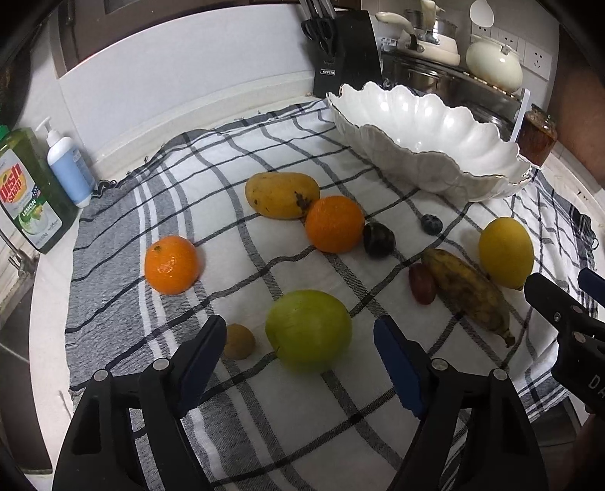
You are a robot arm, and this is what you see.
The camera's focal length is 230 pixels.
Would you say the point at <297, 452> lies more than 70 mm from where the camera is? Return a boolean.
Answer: true
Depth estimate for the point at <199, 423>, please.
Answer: 111 mm
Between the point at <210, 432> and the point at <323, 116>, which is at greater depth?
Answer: the point at <323, 116>
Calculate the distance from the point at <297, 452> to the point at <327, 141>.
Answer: 343 mm
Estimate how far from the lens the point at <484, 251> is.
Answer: 148 mm
